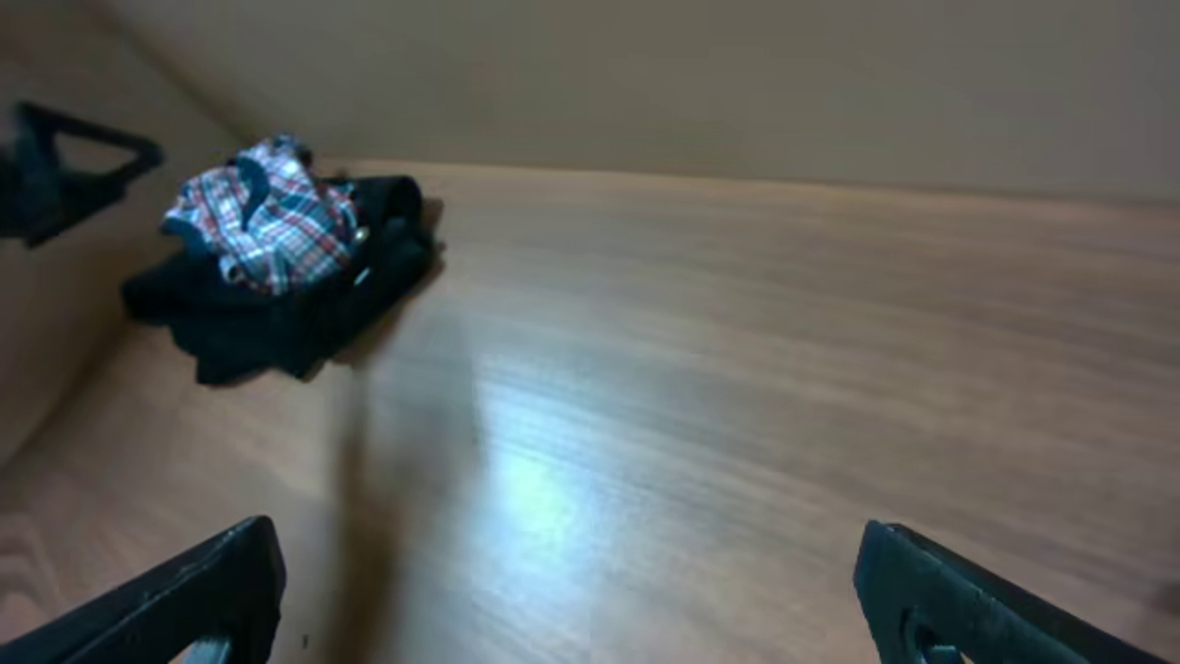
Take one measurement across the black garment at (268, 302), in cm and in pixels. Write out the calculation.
Actual size ≈ 29.5 cm
Edges: (176, 341), (432, 236)
Apparent size = sqrt((432 - 176)^2 + (341 - 236)^2) = 277 px
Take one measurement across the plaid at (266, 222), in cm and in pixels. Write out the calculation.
Actual size ≈ 12.6 cm
Edges: (221, 273), (310, 174)
Apparent size = sqrt((310 - 221)^2 + (273 - 174)^2) = 133 px
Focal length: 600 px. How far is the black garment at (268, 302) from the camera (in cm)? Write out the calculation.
Depth = focal length * actual size / apparent size = 600 * 29.5 / 277 = 63.9 cm
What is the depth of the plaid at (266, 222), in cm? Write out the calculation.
Depth = focal length * actual size / apparent size = 600 * 12.6 / 133 = 56.8 cm
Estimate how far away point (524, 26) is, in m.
0.464
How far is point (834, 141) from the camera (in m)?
0.431
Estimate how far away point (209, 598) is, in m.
0.075
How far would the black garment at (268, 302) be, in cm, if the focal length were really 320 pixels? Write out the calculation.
Depth = focal length * actual size / apparent size = 320 * 29.5 / 277 = 34.1 cm
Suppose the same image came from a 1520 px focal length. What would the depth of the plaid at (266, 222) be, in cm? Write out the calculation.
Depth = focal length * actual size / apparent size = 1520 * 12.6 / 133 = 144.0 cm
